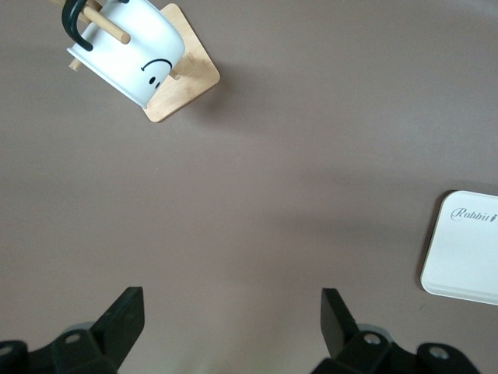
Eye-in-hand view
(1) Do you know how far the fingertips are from the cup?
Solution: 0.250 m.
